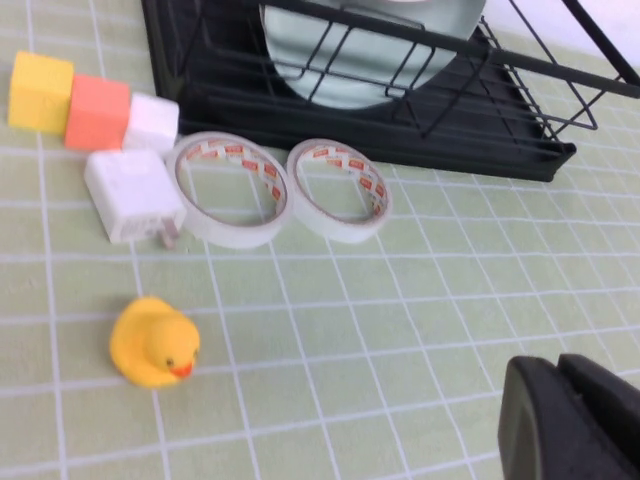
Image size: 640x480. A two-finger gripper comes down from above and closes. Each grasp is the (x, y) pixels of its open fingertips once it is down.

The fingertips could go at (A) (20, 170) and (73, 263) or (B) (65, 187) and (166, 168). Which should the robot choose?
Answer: B

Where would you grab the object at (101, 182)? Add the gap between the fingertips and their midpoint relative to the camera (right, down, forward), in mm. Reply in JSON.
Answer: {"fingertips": [[81, 162], [133, 249]], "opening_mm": 72, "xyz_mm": [-131, -27, 378]}

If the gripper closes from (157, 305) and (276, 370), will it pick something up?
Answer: No

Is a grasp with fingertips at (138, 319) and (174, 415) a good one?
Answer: No

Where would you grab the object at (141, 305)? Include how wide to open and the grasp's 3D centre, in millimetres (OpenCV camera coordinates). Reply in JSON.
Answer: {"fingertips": [[89, 310], [213, 386]], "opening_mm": 79, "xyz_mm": [-90, 55, 331]}

